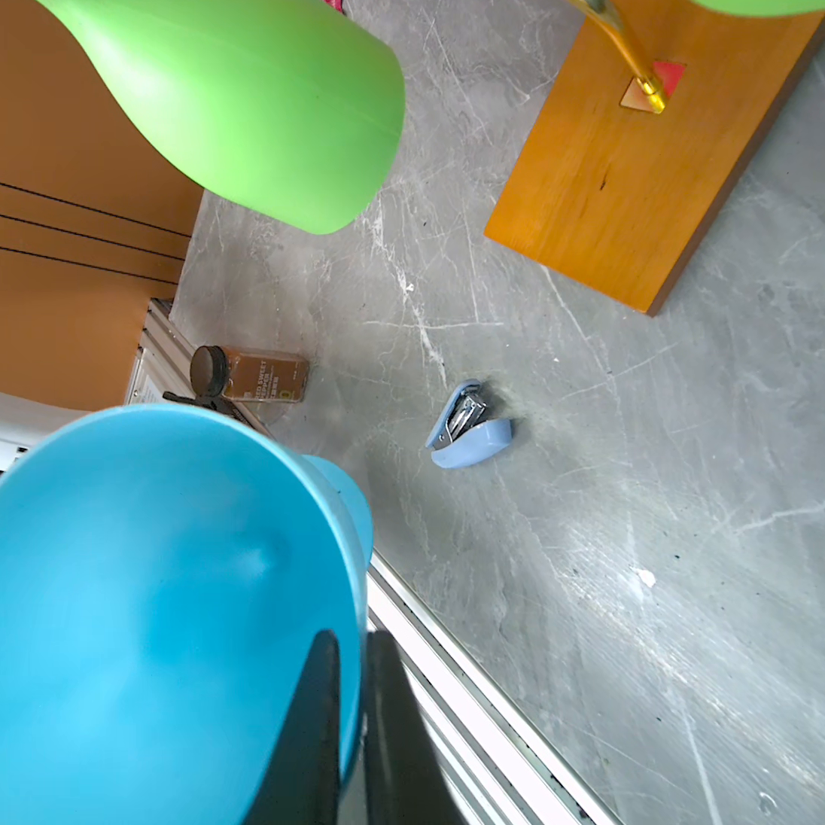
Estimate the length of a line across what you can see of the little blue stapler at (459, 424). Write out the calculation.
Physical size ≈ 4.4 cm
Opposite edges: (445, 405), (486, 459)
Size in the image = sqrt((486 - 445)^2 + (459 - 405)^2) = 68 px
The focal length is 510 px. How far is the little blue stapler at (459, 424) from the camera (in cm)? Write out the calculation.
Distance from the camera = focal length * physical size / size in the image = 510 * 4.4 / 68 = 33.0 cm
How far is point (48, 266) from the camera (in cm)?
67.4
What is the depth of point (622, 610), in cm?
29.5
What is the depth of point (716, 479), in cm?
26.8
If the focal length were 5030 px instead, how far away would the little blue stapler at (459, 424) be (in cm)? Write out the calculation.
Distance from the camera = focal length * physical size / size in the image = 5030 * 4.4 / 68 = 325.5 cm
